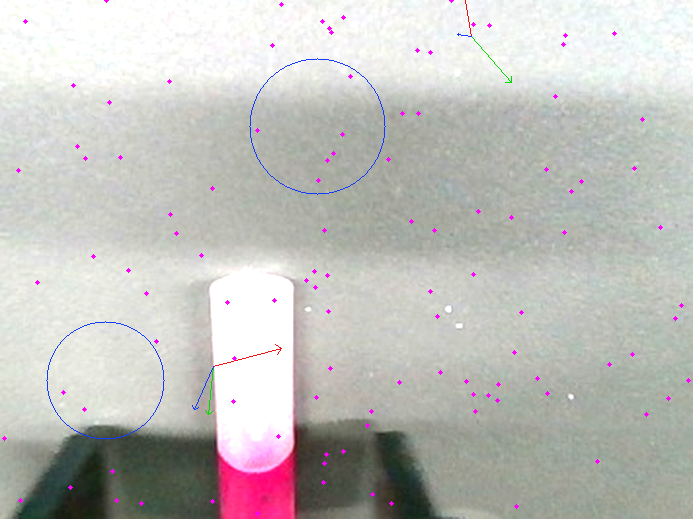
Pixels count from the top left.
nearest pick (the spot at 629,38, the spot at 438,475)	spot at 629,38
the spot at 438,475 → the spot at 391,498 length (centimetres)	4
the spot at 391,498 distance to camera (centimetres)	13
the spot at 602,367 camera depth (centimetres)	16
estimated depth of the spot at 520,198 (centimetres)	15
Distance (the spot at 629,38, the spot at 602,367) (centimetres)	7
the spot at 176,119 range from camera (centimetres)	13
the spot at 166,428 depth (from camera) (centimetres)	16
